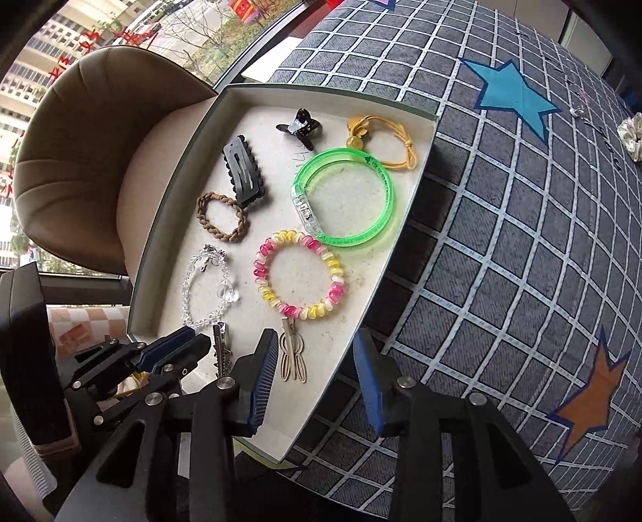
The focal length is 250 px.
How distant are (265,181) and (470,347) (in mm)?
216

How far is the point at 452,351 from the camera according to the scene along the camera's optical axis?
0.157 m

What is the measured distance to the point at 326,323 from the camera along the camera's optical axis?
0.183 m

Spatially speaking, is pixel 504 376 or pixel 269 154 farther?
pixel 269 154

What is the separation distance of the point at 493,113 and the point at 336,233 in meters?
0.200

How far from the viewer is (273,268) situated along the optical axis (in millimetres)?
196

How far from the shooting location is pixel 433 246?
16.6 cm

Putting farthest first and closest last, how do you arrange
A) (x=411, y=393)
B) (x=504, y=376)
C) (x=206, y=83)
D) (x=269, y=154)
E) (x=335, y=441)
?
(x=206, y=83) → (x=269, y=154) → (x=335, y=441) → (x=504, y=376) → (x=411, y=393)

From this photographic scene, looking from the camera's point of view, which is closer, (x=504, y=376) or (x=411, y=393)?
(x=411, y=393)

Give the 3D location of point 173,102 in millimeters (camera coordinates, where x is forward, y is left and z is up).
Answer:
(424, 348, 421)

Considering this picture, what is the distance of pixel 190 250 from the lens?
22.5 cm

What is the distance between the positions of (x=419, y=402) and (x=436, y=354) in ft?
0.381

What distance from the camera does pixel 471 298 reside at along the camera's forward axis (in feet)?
0.510

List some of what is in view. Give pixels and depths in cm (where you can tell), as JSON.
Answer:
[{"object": "beige chair", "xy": [80, 140]}, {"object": "gold rabbit-shaped clip", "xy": [293, 357], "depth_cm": 18.7}, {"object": "pink-and-yellow bead bracelet", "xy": [261, 277]}]

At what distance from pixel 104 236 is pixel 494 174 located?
2.411ft

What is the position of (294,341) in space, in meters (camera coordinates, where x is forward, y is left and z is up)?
(0.189, 0.016, -0.053)

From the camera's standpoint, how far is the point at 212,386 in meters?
0.073

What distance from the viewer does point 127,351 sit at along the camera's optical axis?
138 millimetres
